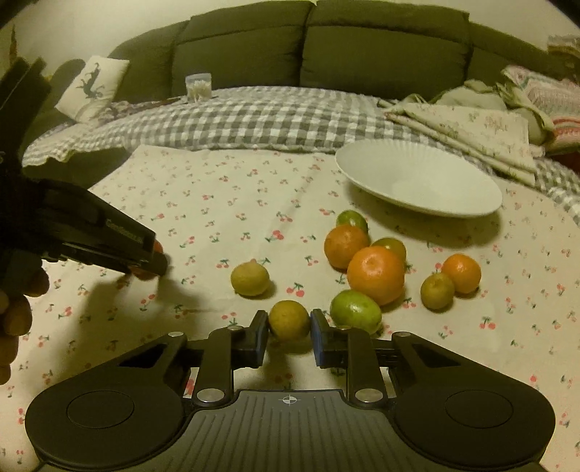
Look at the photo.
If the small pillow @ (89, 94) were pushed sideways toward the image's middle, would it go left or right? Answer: right
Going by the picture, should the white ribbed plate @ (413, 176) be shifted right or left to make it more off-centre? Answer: right
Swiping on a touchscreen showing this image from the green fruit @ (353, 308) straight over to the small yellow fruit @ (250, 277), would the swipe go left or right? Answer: left
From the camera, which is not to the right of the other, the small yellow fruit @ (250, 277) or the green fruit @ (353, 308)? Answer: the small yellow fruit
